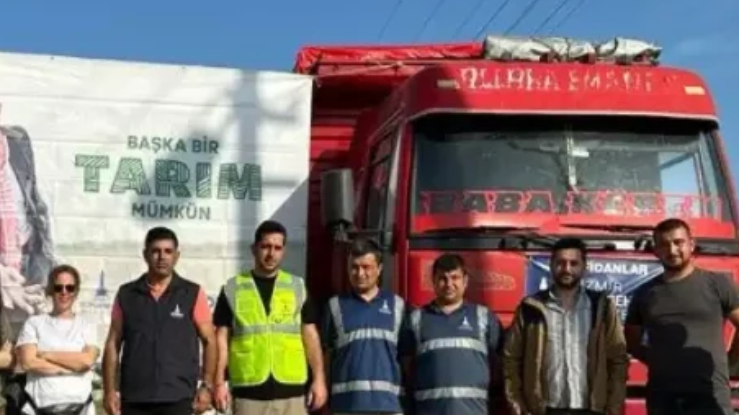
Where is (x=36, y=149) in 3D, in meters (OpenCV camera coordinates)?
(-2.26, -0.41, 7.87)

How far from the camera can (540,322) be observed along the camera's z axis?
6.97m

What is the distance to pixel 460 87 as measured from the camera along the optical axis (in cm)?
782

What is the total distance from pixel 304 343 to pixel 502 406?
1.33m

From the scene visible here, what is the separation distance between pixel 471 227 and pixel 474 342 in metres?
0.81

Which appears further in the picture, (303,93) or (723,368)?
(303,93)

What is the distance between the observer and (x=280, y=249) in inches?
279

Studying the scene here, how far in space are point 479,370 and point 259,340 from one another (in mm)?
1312

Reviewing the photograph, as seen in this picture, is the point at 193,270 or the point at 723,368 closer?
the point at 723,368

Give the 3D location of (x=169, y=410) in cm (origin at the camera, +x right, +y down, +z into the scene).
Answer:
(-118, 120, 682)

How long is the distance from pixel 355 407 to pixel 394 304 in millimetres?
665

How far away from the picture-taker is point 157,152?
8.12m

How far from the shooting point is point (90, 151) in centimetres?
798

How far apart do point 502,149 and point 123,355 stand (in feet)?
9.10

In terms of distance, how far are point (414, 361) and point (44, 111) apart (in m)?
3.03

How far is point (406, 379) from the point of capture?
24.2 feet

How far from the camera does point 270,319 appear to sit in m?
7.00

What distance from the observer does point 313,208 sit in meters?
8.99

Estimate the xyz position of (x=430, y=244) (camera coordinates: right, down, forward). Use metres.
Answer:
(0.37, 0.24, 7.52)

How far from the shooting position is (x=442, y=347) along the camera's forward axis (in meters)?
7.07

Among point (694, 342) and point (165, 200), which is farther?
point (165, 200)
